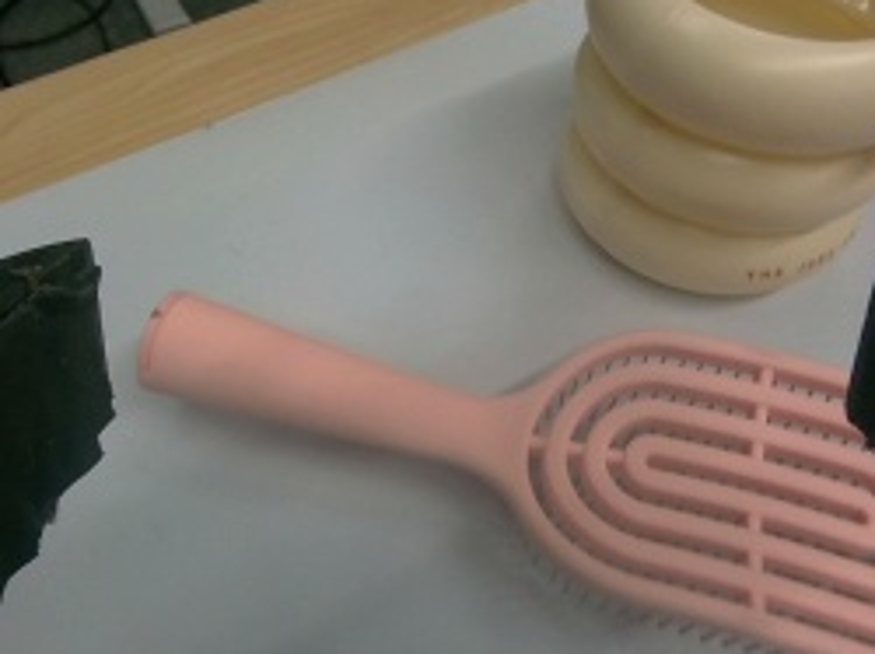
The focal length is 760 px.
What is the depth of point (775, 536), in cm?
17.8
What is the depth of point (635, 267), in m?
0.253
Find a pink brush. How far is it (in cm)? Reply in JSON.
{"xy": [680, 466], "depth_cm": 18.7}
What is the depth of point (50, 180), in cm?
32.1
